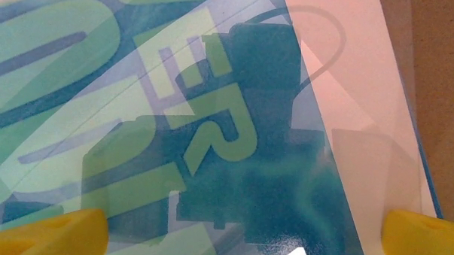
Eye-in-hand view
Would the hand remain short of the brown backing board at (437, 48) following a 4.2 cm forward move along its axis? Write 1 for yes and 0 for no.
0
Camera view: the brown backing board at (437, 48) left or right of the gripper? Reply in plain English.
Should be right.
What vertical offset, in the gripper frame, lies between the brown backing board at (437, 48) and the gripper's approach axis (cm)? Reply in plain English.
Looks like 5.2 cm up.
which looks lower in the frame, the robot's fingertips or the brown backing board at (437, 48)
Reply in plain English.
In the frame, the robot's fingertips appear lower than the brown backing board at (437, 48).
